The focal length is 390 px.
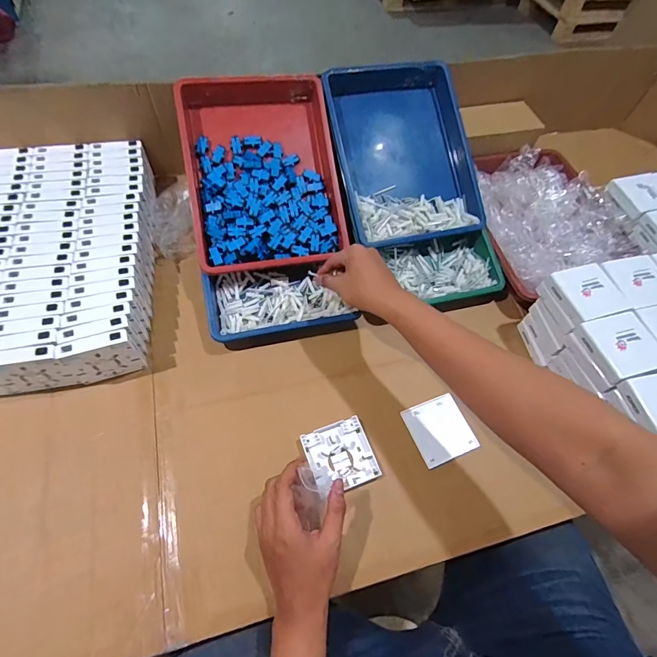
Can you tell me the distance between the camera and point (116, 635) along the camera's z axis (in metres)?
0.420

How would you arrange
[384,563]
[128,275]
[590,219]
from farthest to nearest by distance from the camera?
1. [590,219]
2. [128,275]
3. [384,563]

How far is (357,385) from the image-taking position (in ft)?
1.927

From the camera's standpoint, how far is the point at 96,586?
442mm

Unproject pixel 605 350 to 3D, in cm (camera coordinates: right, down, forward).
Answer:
(36.6, 2.9, 51.3)

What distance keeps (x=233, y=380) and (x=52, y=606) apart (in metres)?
0.324

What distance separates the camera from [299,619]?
0.394 meters

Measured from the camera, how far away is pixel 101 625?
16.68 inches

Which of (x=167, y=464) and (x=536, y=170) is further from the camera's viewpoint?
(x=536, y=170)

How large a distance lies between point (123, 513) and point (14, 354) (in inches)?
9.41

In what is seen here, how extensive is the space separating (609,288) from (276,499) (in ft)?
1.794

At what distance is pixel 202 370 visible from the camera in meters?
0.589

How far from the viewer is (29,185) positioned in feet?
2.040

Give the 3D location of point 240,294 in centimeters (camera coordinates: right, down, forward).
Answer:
(-14.3, -5.5, 63.0)

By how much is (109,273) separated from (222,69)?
79.39 inches

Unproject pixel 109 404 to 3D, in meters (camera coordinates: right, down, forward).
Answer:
(-0.309, 0.106, 0.547)

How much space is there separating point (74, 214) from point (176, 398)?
0.332 m

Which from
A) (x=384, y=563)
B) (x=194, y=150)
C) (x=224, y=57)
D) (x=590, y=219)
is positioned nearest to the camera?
(x=384, y=563)

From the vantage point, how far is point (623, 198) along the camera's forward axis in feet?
2.311

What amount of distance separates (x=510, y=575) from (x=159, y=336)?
58.7 centimetres

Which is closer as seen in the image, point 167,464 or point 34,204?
point 167,464

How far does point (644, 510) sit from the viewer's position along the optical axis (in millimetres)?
295

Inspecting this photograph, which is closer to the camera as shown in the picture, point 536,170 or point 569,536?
point 569,536
